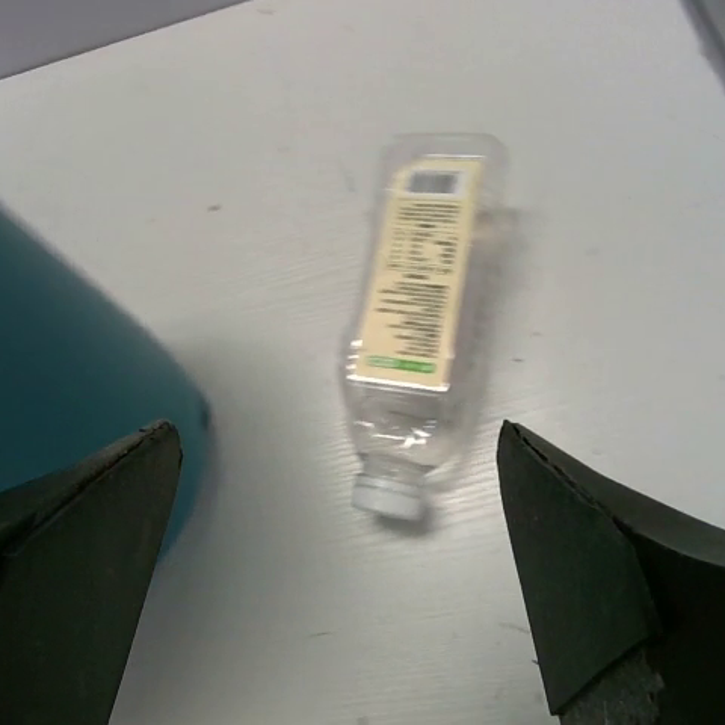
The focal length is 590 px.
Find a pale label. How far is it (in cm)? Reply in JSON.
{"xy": [411, 316], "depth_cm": 32.1}
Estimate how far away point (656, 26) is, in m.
0.446
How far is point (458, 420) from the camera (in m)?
0.379
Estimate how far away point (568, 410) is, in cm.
36.7
